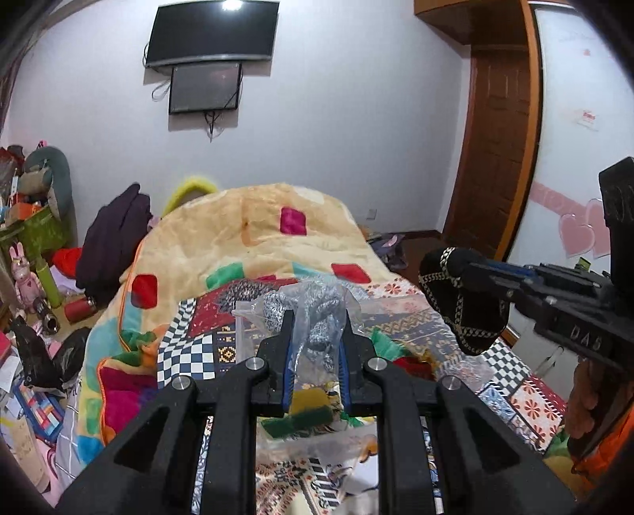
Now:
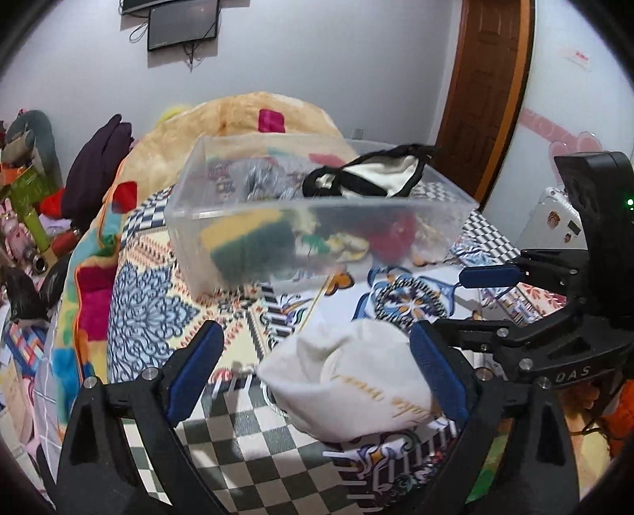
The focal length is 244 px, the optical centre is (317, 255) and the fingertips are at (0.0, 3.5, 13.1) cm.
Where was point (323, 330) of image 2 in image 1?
[367, 506]
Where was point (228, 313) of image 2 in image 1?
[284, 481]
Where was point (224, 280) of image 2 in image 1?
[276, 453]
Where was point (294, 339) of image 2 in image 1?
[343, 505]
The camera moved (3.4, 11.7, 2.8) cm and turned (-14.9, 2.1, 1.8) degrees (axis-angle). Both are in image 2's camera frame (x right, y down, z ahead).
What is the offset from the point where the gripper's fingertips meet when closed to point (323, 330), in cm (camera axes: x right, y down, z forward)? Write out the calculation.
In image 1: (367, 506)
Lens distortion: too large to triangulate
Depth by eye ~ 12.7 cm
Right of the camera = (x - centre x) * depth / focal length = (323 - 317) * 12.7 / 244 = 0.3 cm
Down from the camera = (y - centre y) * depth / focal length = (330 - 255) * 12.7 / 244 = 3.9 cm
Offset = (right, down, depth) - fingertips = (0.3, 3.9, 12.7) - (0.0, 3.5, 13.1) = (0.3, 0.4, -0.4) cm
Between the fingers? yes
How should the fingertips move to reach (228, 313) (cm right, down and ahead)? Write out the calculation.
In image 1: (284, 481)
Lens distortion: too large to triangulate
Depth by eye ~ 16.3 cm
Right of the camera ~ -6.4 cm
Down from the camera ~ 4.1 cm
Offset = (right, down, depth) - fingertips = (-6.4, 4.1, 16.3) - (0.0, 3.5, 13.1) = (-6.4, 0.6, 3.2) cm
Between the fingers? no
